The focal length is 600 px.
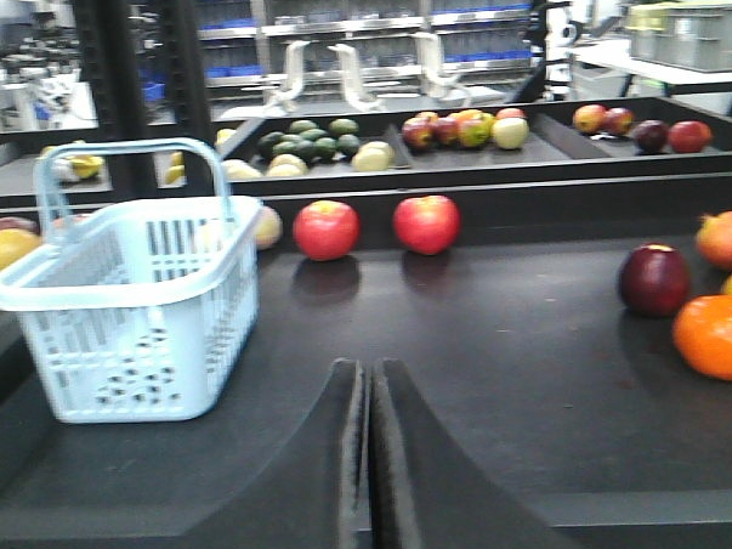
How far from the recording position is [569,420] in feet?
1.765

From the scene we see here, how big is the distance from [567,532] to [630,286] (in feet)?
1.261

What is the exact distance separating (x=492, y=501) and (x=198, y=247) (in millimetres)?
714

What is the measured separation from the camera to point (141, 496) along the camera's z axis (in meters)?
0.485

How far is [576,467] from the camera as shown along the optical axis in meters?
0.487

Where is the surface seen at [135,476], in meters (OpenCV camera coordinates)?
(-0.190, 0.167, 0.505)

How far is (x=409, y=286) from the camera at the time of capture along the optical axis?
82.2 centimetres

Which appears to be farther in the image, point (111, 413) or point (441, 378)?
point (441, 378)

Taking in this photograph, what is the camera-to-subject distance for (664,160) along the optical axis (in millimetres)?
1071

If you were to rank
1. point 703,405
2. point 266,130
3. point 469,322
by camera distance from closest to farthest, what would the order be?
1. point 703,405
2. point 469,322
3. point 266,130

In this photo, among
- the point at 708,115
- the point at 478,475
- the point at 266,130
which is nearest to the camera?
the point at 478,475

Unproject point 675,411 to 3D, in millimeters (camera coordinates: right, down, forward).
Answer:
(275, 122, 542)

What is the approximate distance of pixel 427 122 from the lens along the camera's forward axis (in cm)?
155.7

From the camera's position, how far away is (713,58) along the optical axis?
2.021 meters

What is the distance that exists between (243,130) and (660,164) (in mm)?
1016

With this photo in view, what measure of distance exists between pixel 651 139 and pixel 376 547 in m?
1.423

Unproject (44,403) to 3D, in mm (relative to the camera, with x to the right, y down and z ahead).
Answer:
(-317, 127, 600)

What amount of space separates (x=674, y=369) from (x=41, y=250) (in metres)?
0.634

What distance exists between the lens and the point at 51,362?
54.0 cm

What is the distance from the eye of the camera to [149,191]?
108.4cm

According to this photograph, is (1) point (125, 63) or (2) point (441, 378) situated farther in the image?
(1) point (125, 63)

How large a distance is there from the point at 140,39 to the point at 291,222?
0.430m

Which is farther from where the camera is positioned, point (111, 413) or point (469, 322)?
point (469, 322)
